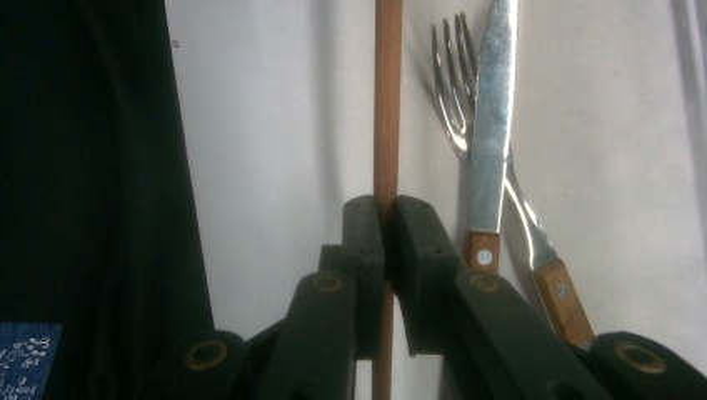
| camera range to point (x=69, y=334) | 174 millimeters. |
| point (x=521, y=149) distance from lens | 156 millimeters. |
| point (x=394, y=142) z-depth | 90 millimeters. |
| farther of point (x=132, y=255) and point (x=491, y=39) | Point (x=132, y=255). |
